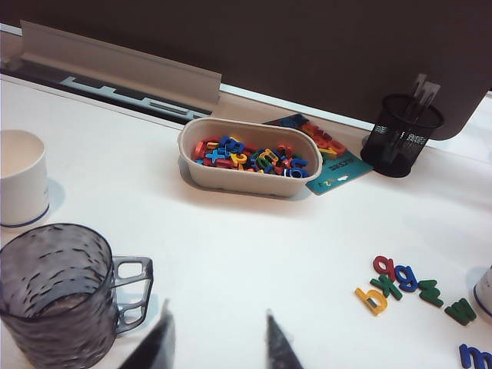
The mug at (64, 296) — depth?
31.1cm

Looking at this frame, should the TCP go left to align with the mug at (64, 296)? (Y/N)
Y

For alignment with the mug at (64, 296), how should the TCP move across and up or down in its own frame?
15.8cm left, then 16.6cm down

